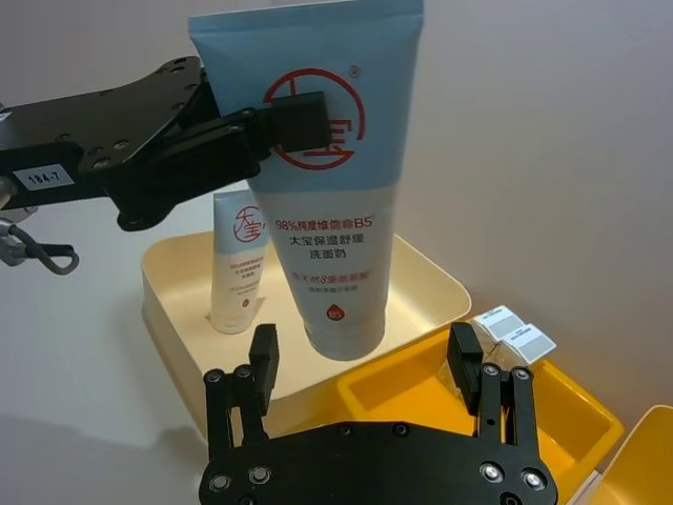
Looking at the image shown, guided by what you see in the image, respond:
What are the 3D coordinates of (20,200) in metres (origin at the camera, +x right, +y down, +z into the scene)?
(-0.125, -0.021, 0.161)

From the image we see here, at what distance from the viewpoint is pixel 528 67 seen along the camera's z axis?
42.5 cm

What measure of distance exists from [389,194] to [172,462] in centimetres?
31.1

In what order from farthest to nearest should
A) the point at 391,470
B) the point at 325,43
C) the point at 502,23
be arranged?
the point at 502,23, the point at 325,43, the point at 391,470

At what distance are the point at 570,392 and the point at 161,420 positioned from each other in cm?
40.8

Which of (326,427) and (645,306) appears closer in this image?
(326,427)

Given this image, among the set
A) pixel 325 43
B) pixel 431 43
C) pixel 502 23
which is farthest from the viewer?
pixel 431 43

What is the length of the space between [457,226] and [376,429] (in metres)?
0.438

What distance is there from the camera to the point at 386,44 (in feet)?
0.427

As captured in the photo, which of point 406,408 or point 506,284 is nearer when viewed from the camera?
point 406,408

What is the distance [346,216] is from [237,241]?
26.3 centimetres

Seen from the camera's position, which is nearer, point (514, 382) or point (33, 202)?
point (514, 382)

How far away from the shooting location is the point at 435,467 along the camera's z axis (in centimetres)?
10.9

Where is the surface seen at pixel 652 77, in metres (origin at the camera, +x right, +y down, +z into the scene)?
(0.267, -0.149, 0.348)

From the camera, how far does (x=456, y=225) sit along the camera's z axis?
527 mm

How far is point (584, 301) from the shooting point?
423 millimetres

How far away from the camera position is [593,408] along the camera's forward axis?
1.361 ft

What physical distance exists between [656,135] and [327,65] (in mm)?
356

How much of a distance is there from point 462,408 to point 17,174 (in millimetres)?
450

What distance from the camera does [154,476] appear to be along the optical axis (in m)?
0.332

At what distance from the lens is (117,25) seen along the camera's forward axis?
25.57 inches

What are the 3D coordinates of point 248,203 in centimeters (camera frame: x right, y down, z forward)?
(-8.7, -4.8, 40.4)

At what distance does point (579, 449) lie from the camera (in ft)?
1.406
